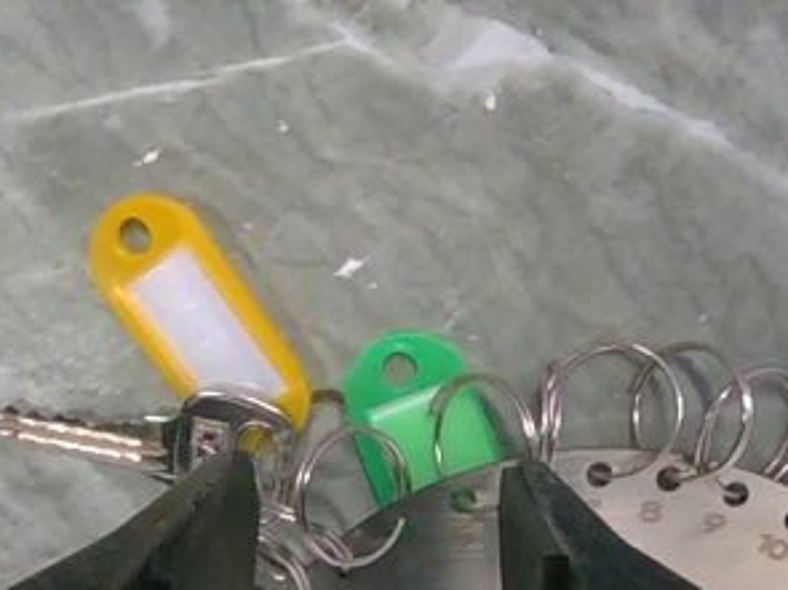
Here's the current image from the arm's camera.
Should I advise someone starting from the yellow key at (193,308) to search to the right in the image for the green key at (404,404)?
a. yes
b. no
a
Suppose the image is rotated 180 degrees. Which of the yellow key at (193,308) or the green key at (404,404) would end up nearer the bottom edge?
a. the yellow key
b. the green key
a
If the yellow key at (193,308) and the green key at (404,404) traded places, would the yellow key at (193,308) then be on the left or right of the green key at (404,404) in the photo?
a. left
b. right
b
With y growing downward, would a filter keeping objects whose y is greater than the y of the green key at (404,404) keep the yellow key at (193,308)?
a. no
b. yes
a
